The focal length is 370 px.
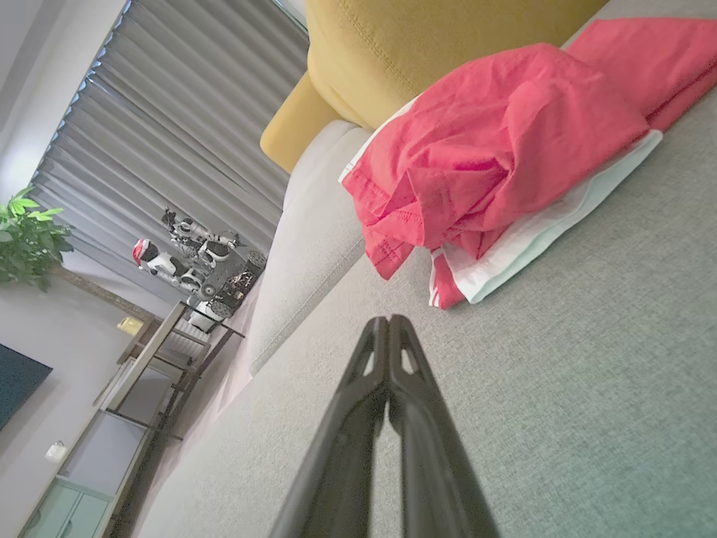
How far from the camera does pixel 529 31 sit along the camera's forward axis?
0.499m

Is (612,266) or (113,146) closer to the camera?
(612,266)

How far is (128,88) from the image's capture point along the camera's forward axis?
3.376m

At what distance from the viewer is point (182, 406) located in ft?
8.803

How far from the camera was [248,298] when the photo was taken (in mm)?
3289

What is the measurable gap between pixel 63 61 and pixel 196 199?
140.9 centimetres

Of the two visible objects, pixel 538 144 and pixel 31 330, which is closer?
pixel 538 144

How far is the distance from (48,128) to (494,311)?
428.7 cm

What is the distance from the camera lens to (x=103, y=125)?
3.457 m

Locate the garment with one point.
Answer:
(504, 141)

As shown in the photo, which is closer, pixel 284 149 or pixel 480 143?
pixel 480 143

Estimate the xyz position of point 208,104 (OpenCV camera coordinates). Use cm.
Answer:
(-133.2, -146.0, 349.4)

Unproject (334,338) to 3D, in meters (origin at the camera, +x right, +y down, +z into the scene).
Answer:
(-0.024, 0.068, 0.360)

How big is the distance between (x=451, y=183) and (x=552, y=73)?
3.65 inches

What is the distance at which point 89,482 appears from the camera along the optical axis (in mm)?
1993

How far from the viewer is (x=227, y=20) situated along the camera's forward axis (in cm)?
327.5

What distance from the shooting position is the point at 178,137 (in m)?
3.561

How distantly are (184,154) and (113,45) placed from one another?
959 mm
